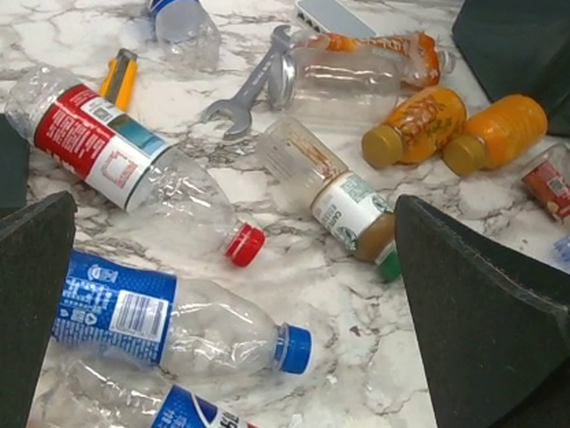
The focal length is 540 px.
Which is the more compact object in reality, the blue cap near (295, 341) or the blue-capped bottle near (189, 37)?
the blue cap
To head to the blue-capped bottle, should the blue cap near (295, 341) move down or up in the image?
up
in this photo, which way does the blue cap near (295, 341) have to slide to end up at the blue-capped bottle: right or left?
left
Is the blue cap near (295, 341) closer to the camera or farther from it than the blue-capped bottle?
closer
